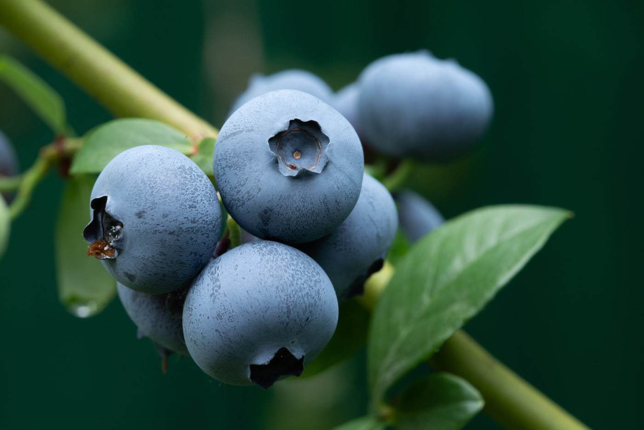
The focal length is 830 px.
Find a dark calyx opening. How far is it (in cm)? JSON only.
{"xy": [101, 231], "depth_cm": 8.5}
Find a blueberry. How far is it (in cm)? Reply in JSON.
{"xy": [288, 167], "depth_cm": 8.4}
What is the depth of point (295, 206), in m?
0.085
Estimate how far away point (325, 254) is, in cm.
9.4
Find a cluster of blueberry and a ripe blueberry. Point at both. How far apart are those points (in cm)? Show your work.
Cluster of blueberry: pixel (279, 209), depth: about 8.5 cm
Ripe blueberry: pixel (258, 314), depth: about 8.2 cm
Difference across the image: about 1.1 cm
Depth difference = 8.5 - 8.2 = 0.3 cm
Distance = sqrt(difference across the image^2 + depth difference^2) = sqrt(1.1^2 + 0.3^2) = 1.1 cm
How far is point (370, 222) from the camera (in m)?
0.095
